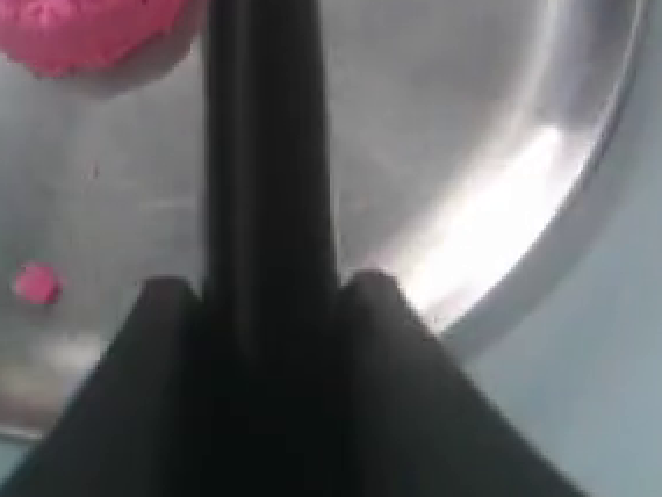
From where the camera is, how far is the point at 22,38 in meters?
0.274

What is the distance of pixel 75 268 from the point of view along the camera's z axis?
0.948 feet

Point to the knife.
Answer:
(268, 84)

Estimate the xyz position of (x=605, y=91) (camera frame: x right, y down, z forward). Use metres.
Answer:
(0.067, -0.039, 0.285)

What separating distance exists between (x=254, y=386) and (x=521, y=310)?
7.33 inches

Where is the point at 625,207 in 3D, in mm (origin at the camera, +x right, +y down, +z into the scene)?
(73, -11, 292)

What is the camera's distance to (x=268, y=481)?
11.1cm

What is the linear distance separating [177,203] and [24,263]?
42 millimetres

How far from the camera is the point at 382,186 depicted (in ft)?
0.956

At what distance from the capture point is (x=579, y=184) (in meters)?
0.287

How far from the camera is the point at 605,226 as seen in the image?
29.1 centimetres

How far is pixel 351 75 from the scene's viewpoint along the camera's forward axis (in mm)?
293

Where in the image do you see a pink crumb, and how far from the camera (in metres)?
(36, 289), 0.288 metres

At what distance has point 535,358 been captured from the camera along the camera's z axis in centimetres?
28.9

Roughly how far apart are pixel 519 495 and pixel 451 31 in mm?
222

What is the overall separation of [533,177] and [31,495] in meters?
0.220
